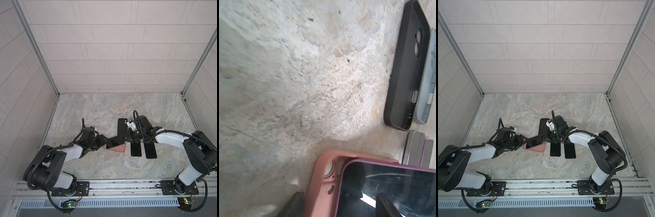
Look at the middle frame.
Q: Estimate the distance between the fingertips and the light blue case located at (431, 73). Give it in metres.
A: roughly 0.296 m
